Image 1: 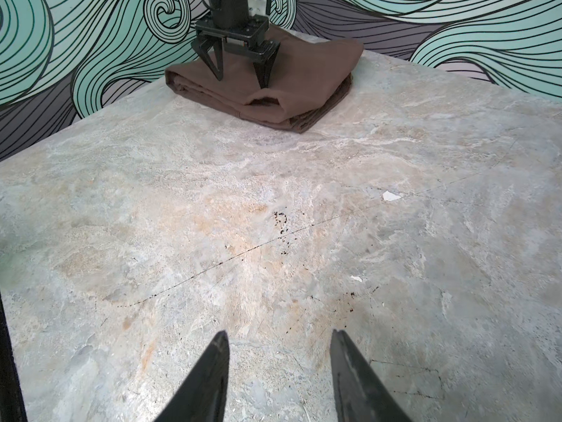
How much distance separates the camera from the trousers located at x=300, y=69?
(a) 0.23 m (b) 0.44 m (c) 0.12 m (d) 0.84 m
(b)
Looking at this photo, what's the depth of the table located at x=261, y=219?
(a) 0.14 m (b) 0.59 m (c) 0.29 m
(c)
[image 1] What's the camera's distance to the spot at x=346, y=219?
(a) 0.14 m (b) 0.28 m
(b)
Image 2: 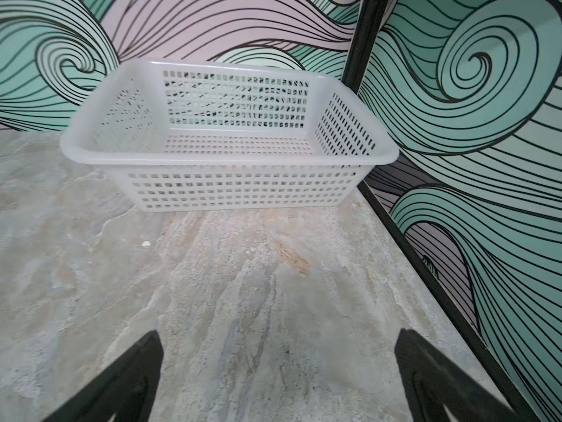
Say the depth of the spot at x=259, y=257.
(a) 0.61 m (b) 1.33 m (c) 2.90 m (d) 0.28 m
(d)
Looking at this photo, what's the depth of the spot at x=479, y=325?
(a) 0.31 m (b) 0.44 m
(a)
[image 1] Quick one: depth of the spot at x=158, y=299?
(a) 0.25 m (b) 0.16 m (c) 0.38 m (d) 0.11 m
(a)
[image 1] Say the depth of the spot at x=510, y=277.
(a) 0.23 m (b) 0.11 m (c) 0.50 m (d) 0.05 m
(a)
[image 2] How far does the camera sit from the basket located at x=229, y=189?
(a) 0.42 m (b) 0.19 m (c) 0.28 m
(c)
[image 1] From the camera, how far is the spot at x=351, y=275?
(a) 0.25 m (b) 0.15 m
(a)
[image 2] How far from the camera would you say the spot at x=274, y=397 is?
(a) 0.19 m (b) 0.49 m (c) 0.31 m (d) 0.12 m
(a)
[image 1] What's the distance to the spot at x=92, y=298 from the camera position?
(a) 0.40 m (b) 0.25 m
(b)
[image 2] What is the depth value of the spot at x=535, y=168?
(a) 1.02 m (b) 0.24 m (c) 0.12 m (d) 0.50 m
(b)
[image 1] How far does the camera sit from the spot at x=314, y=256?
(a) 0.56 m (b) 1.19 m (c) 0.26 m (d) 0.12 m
(c)
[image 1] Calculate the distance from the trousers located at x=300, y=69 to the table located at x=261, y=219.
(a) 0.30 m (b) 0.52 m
(a)
